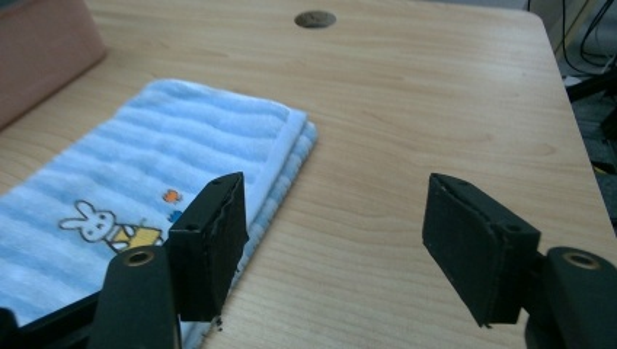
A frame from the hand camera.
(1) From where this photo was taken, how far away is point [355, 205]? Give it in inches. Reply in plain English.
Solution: Estimated at 7.8 inches.
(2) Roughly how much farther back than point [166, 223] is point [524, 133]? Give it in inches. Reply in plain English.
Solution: 2.2 inches, approximately.
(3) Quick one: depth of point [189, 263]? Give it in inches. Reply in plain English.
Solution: 2.7 inches from the camera.
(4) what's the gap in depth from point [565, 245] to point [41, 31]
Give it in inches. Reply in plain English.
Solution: 3.4 inches.
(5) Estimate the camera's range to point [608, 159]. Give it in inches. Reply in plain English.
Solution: Around 39.6 inches.
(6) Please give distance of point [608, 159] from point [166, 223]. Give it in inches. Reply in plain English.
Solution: Around 52.4 inches, point to point.
